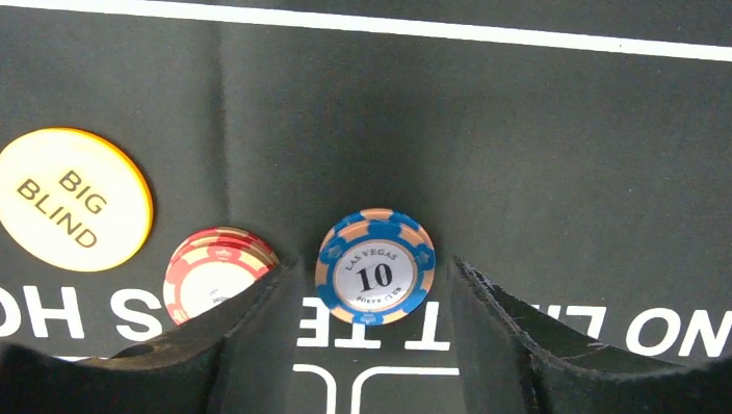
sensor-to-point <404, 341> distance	17 centimetres
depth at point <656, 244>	16 centimetres
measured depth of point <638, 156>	15 centimetres
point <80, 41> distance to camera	13 centimetres
